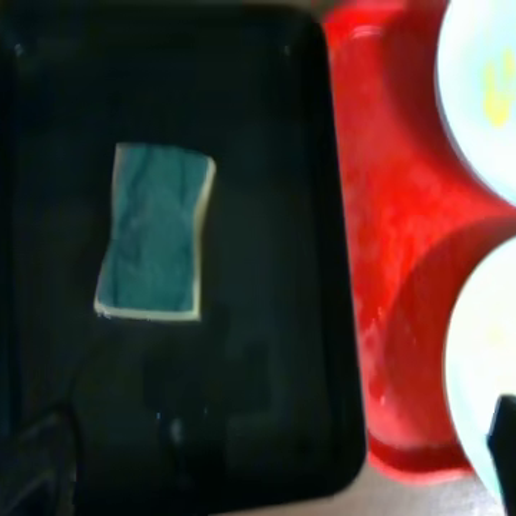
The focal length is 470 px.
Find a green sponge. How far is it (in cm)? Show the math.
Position in the image: (158, 234)
Edges: (145, 320), (164, 144)
Size in pixels = √((164 - 145)² + (320 - 144)²) = 177 px
True size ≈ 9.4 cm
Depth = focal length · true size / size in pixels = 470 · 9.4 / 177 = 25.0 cm
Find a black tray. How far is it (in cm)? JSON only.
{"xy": [258, 171], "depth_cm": 28.8}
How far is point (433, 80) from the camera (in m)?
0.320
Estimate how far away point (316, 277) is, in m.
0.286
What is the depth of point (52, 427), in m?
0.084
